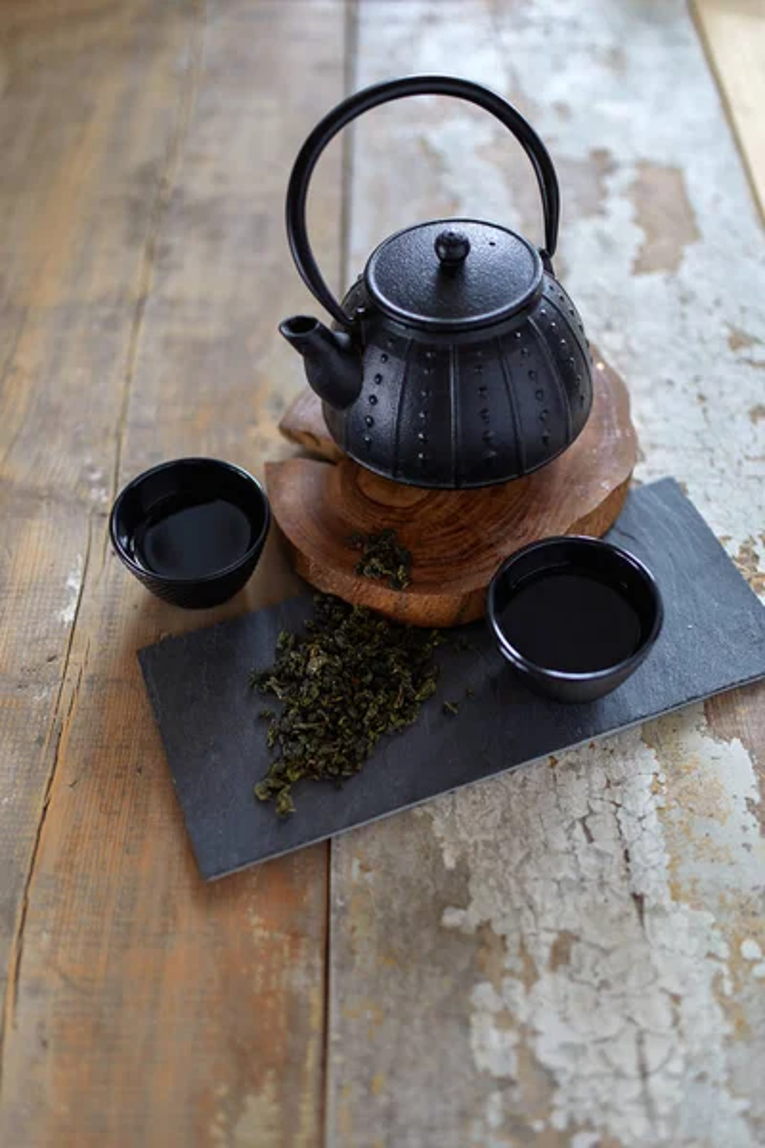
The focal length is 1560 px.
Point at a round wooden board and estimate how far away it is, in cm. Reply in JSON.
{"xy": [446, 515], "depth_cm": 73.3}
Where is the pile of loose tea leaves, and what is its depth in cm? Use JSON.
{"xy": [341, 693], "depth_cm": 69.5}
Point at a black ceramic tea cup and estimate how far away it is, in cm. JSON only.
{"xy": [574, 617], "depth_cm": 69.2}
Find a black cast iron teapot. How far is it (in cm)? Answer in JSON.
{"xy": [444, 330], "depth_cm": 66.4}
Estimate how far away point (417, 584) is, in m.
0.712
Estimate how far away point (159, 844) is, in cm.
67.3
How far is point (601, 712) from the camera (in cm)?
69.6
